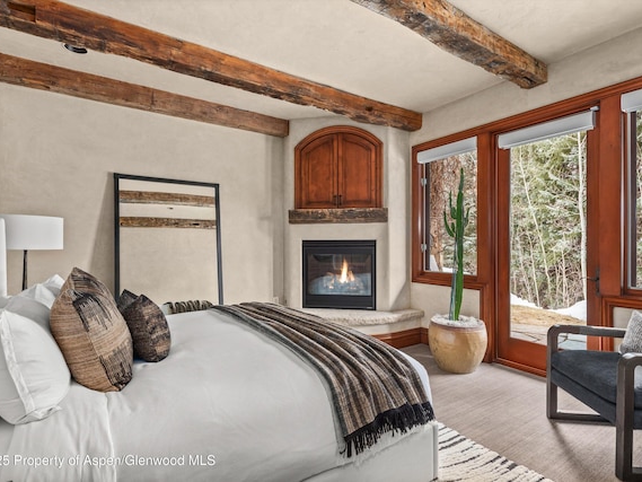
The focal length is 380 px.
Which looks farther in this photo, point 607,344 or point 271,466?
point 607,344

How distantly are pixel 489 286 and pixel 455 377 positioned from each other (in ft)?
3.01

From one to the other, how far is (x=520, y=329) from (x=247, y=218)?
9.74 ft

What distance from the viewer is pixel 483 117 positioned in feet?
11.4

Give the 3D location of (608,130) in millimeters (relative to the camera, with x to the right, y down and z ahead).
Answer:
(2056, -790, 2633)

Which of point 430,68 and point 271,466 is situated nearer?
point 271,466

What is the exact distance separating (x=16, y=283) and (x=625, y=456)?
4230 millimetres

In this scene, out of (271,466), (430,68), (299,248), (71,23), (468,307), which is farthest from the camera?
(299,248)

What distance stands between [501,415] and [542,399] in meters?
0.47

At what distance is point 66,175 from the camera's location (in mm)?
3349

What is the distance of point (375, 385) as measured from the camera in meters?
1.50

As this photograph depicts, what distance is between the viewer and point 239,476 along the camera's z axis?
118cm

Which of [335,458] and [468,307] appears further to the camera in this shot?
[468,307]

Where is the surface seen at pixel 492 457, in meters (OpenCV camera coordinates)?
(0.89, 1.12, 1.92)

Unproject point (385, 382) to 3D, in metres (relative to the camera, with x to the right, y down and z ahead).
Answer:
(0.27, 0.58, 1.55)

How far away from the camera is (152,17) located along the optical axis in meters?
2.39

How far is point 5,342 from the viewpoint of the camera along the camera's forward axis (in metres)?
1.10

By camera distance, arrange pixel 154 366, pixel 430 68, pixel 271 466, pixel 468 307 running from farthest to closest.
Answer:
pixel 468 307, pixel 430 68, pixel 154 366, pixel 271 466

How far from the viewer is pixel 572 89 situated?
2.82 metres

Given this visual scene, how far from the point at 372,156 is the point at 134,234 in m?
2.57

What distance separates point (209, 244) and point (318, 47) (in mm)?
2227

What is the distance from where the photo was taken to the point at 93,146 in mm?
3473

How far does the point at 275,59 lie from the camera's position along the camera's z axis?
2935mm
